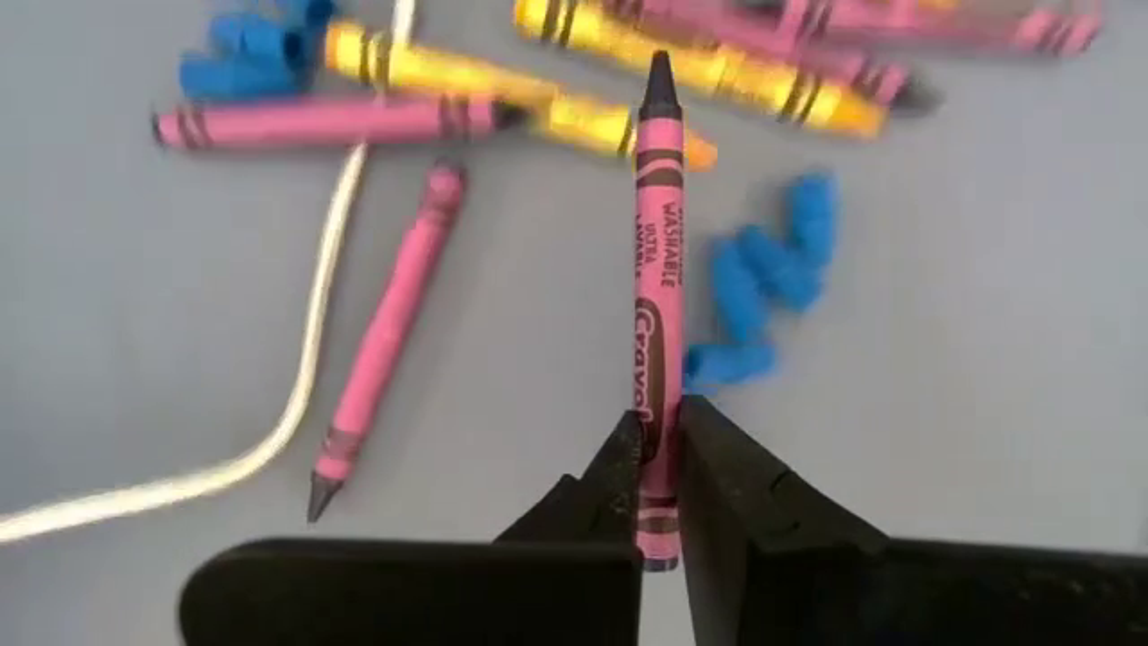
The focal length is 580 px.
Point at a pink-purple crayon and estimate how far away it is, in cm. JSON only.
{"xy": [316, 122], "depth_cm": 12.7}
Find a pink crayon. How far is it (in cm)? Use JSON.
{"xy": [381, 349], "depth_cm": 13.5}
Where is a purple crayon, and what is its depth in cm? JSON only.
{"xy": [874, 74], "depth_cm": 13.9}
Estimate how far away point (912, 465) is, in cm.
15.1
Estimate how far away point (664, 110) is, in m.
0.100
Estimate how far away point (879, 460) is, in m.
0.150
